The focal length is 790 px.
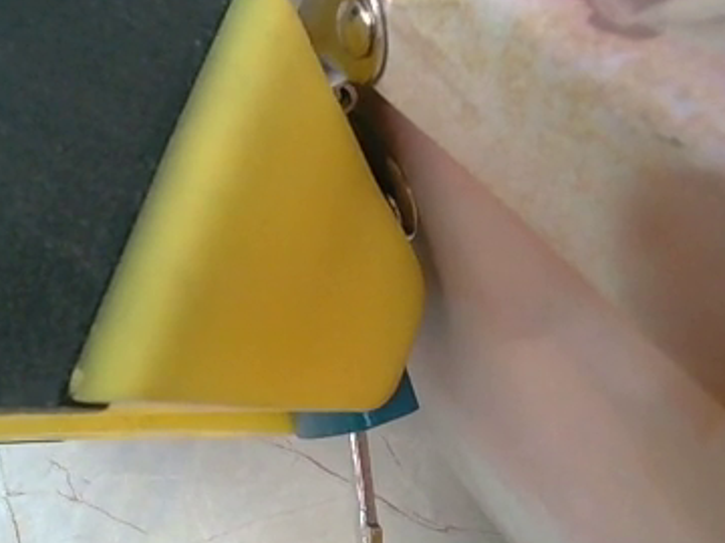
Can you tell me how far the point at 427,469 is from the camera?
0.15 meters

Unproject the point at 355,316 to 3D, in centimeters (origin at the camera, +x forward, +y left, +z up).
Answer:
(7.2, 0.1, -0.4)

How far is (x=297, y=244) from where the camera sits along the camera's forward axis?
0.06 m

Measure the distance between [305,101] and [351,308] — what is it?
19 millimetres

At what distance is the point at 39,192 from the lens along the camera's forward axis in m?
0.05

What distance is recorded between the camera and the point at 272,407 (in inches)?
2.51

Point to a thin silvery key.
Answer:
(365, 485)

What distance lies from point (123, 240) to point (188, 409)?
14 mm

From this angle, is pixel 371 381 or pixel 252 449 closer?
pixel 371 381

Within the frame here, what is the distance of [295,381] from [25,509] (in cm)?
11.3

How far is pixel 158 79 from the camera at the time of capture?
5.6 cm

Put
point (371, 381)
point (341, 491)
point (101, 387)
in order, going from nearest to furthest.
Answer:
point (101, 387)
point (371, 381)
point (341, 491)

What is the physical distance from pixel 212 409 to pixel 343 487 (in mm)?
95

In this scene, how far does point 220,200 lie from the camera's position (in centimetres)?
5.6

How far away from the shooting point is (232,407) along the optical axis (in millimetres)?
60

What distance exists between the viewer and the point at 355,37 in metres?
0.08

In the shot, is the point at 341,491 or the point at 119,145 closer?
the point at 119,145

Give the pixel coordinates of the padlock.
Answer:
(353, 415)

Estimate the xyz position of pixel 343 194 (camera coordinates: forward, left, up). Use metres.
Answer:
(0.069, 0.002, 0.007)
